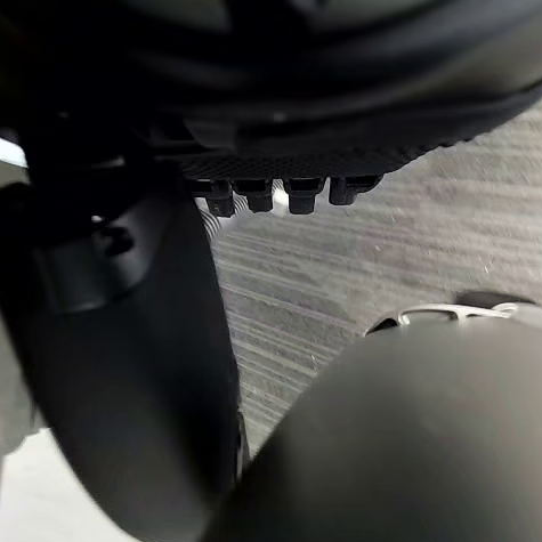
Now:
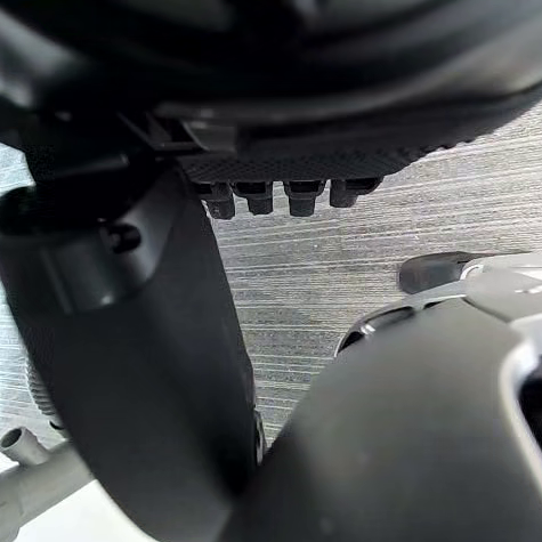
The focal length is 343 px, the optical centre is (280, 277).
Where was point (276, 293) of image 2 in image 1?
[321, 285]
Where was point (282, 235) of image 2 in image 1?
[344, 231]
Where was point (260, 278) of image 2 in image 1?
[310, 266]
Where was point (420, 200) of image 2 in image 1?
[498, 236]
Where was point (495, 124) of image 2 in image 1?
on the gripper
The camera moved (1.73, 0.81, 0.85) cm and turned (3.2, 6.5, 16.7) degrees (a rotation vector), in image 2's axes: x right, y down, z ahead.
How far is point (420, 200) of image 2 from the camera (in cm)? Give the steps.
Same point in image 1: (498, 236)
Lens distortion: small
Corrected for the turn = (498, 236) rotated by (-3.2, -6.5, -16.7) degrees = (429, 206)
Disparity in x = 429 - 420 = 9 px, too small to triangulate
Depth by eye: about 55.1 cm
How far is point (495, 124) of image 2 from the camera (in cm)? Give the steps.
Same point in image 1: it moves with the camera, so can't triangulate
Depth by eye: about 6.3 cm
